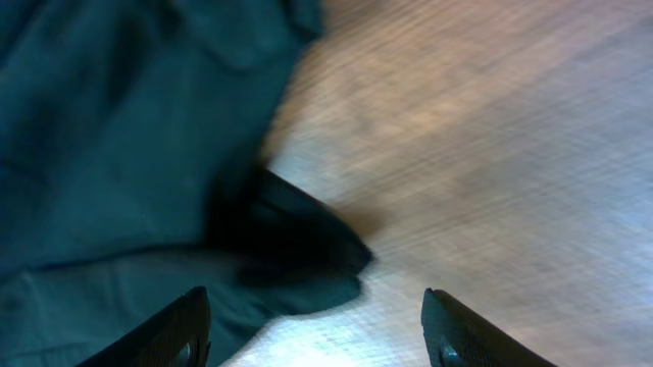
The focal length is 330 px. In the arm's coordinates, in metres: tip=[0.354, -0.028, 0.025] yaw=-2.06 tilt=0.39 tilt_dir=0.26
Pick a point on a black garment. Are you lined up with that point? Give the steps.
Black garment: pixel (146, 215)
Going straight down, the gripper lands at: (347, 260)
Offset right in the picture ≈ -0.089 m
Offset up in the picture ≈ 0.012 m
Picture right, in the arm's axes = (cos(yaw), sin(yaw)) = (cos(-2.06), sin(-2.06)) = (-0.470, -0.883)
Picture up, in the arm's axes = (-sin(yaw), cos(yaw)) = (0.883, -0.470)
Move = offset right * picture right + offset up * picture up = -0.089 * (-0.470, -0.883) + 0.012 * (0.883, -0.470) = (0.052, 0.073) m
Target = tip + move = (0.354, -0.028) + (0.052, 0.073) = (0.406, 0.045) m
Distance to move = sqrt(0.052^2 + 0.073^2) = 0.090 m
Lined up (within 0.02 m)? 0.090 >= 0.02, so no
